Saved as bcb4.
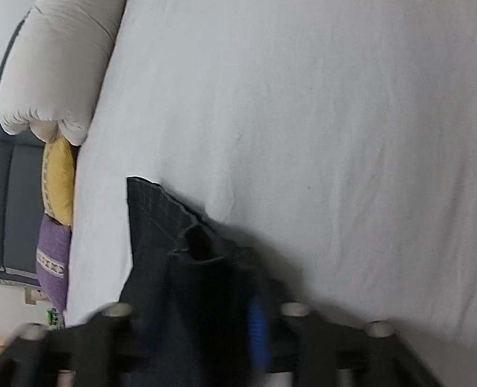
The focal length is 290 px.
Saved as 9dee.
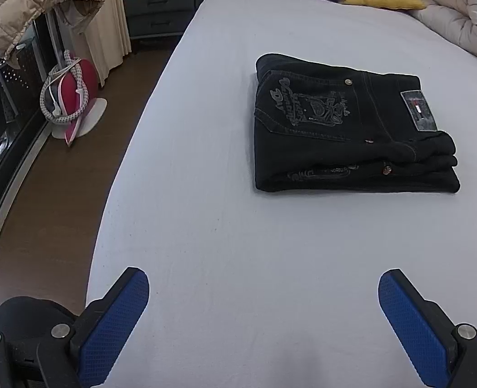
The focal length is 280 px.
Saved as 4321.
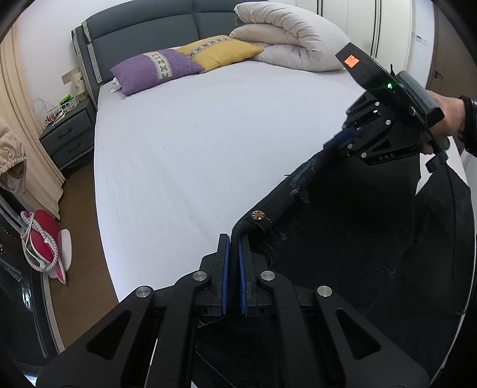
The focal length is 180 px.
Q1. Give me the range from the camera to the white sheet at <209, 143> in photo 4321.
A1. 40.2 cm, roughly.

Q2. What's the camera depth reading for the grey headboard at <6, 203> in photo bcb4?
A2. Depth: 156.3 cm.

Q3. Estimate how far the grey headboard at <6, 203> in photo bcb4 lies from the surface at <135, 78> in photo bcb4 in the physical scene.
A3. I'd say 180.9 cm.

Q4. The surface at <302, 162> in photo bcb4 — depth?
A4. Approximately 14.3 cm.

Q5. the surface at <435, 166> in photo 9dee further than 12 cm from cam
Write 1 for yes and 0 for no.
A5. 1

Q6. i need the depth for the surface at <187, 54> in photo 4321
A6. I'd say 89.9 cm.

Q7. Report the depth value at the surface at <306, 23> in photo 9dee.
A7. Depth: 66.1 cm.

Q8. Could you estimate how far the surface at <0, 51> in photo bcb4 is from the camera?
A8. Around 145.1 cm.

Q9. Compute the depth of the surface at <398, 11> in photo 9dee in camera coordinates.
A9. That's 100.5 cm.

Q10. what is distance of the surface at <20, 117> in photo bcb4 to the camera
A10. Roughly 82.0 cm from the viewpoint.

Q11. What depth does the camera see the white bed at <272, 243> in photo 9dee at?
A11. Depth: 24.0 cm.

